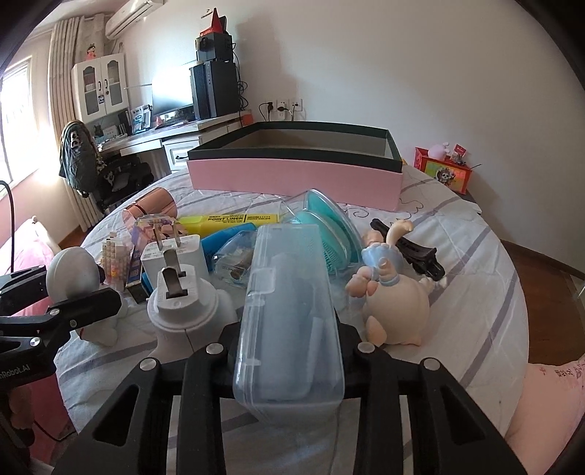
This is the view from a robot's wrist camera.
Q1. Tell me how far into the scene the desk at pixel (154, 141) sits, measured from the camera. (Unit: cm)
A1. Roughly 106.2 centimeters from the viewpoint.

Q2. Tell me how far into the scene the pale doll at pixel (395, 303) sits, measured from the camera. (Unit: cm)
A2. Roughly 10.4 centimeters from the viewpoint.

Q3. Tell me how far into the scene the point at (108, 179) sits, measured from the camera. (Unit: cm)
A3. Roughly 122.7 centimeters from the viewpoint.

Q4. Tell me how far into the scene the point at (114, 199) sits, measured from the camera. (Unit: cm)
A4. Roughly 134.0 centimeters from the viewpoint.

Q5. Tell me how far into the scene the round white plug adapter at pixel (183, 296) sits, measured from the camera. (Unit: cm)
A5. Roughly 9.0 centimeters from the viewpoint.

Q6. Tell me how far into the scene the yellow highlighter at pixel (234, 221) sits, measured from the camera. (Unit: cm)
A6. Roughly 20.4 centimeters from the viewpoint.

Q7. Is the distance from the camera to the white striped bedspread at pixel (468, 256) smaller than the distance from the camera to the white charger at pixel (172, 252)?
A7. No

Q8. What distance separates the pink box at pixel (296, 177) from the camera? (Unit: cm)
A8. 24.7 centimeters from the camera.

